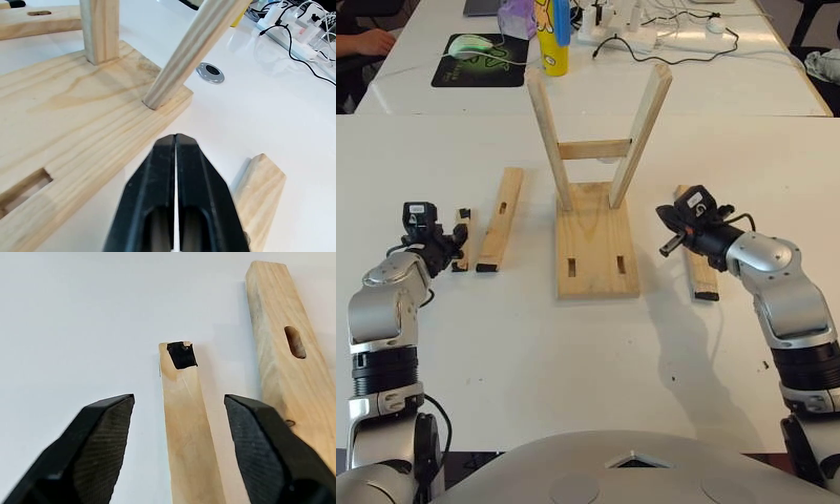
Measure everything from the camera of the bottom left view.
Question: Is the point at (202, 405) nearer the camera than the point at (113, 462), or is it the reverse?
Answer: The nearer to the camera, of the point at (202, 405) and the point at (113, 462), is the point at (113, 462).

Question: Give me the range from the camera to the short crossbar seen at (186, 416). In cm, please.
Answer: The distance between the lens and the short crossbar seen at (186, 416) is 11 centimeters.

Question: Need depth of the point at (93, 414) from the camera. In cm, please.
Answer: The point at (93, 414) has a depth from the camera of 7 centimeters.

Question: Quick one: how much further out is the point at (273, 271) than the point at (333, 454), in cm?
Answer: The distance from the camera to the point at (273, 271) exceeds that to the point at (333, 454) by 8 centimeters.

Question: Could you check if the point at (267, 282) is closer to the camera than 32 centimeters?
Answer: yes

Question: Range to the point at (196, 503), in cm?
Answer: The camera's distance to the point at (196, 503) comes out to 9 centimeters.

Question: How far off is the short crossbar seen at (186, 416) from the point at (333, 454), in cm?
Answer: A string stretched from the point at (333, 454) to the short crossbar seen at (186, 416) would measure 9 centimeters.

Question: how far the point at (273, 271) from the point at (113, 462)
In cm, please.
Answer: In the real scene, the point at (273, 271) and the point at (113, 462) are separated by 22 centimeters, point to point.

